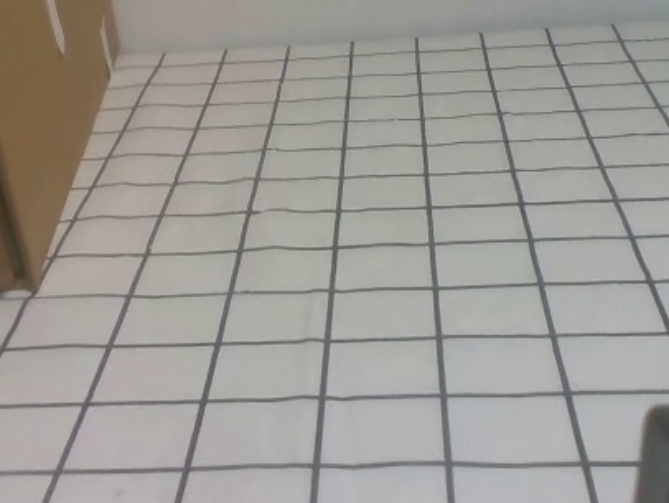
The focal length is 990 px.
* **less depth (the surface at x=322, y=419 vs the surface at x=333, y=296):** the surface at x=322, y=419
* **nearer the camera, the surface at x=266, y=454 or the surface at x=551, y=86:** the surface at x=266, y=454
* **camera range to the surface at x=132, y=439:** 377 millimeters
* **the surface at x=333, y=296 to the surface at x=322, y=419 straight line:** 87 millimeters
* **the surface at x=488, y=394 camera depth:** 386 millimeters
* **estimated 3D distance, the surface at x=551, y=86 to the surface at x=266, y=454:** 374 millimeters
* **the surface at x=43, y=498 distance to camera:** 353 millimeters
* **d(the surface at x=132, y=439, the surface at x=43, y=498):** 39 millimeters
